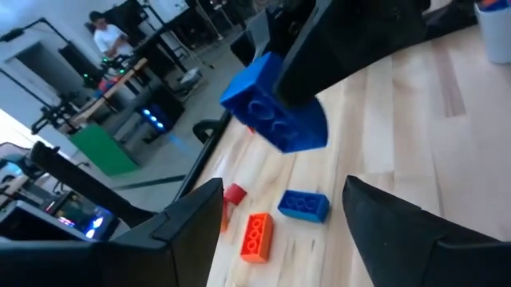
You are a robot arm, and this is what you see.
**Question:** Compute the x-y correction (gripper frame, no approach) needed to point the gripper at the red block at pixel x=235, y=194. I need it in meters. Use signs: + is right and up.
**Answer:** [-0.051, -0.178]

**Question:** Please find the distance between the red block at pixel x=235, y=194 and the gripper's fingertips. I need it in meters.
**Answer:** 0.353

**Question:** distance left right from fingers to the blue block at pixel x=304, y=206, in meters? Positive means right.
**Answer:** +0.052

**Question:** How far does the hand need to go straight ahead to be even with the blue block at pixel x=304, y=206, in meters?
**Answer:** 0.203

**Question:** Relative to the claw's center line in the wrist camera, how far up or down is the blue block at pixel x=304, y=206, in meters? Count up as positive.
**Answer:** -0.139

